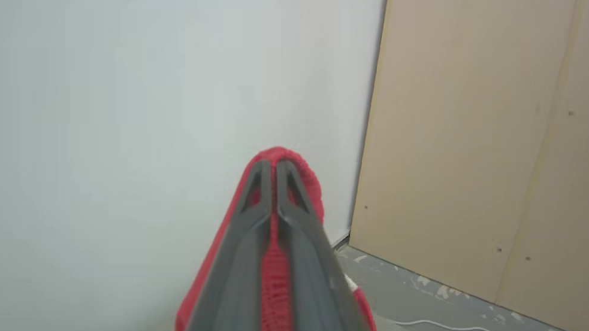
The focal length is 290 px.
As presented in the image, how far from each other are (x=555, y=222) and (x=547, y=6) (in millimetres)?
606

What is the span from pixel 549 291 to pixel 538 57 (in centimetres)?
70.3

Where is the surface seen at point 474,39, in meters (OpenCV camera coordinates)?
(0.539, -0.378, 0.905)

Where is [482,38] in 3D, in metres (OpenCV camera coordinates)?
(0.558, -0.380, 0.898)

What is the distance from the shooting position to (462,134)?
3.182ft

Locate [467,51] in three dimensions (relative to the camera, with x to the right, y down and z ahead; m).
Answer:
(0.525, -0.348, 0.923)

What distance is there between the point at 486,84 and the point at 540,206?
393mm

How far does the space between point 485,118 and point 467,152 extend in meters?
0.115

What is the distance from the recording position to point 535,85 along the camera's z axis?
2.811ft

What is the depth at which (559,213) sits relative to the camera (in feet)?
2.907

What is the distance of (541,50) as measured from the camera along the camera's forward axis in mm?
837

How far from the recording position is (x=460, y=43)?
92.7 cm

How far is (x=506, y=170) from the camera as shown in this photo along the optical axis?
0.926 metres

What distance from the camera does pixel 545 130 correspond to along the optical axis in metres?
0.864

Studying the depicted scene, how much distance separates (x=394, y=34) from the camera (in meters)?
1.020

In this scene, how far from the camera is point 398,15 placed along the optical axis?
1.004 meters
